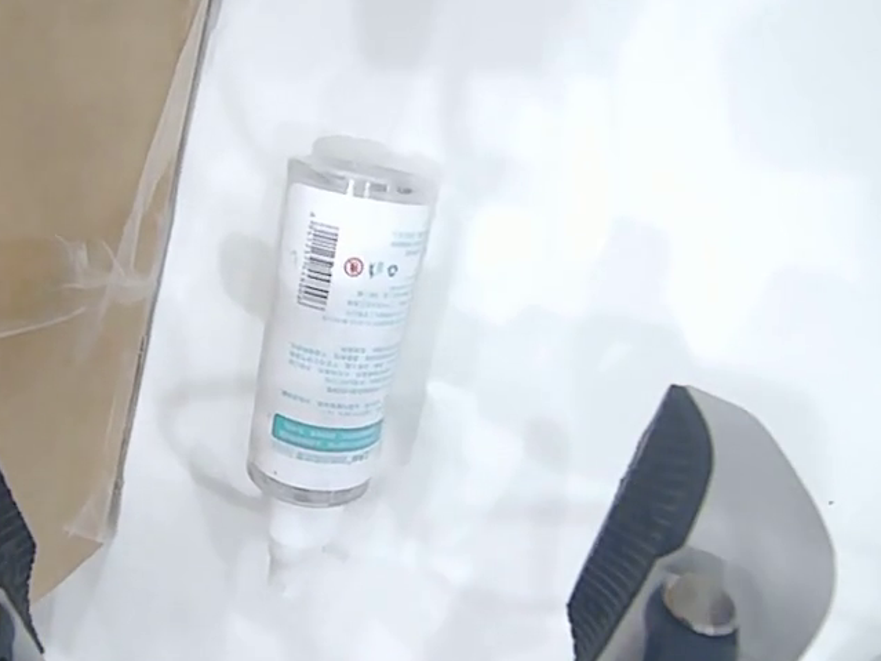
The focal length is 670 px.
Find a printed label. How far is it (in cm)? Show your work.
Location: (339, 320)
Edges: (269, 331), (397, 352)
Size in the image = sqrt((397 - 269)^2 + (352 - 331)^2) = 130 px
True size ≈ 3.6 cm
Depth = focal length * true size / size in the image = 670 * 3.6 / 130 = 18.6 cm
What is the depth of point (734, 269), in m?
0.176
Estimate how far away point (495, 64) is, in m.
0.179
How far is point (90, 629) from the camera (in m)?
0.305
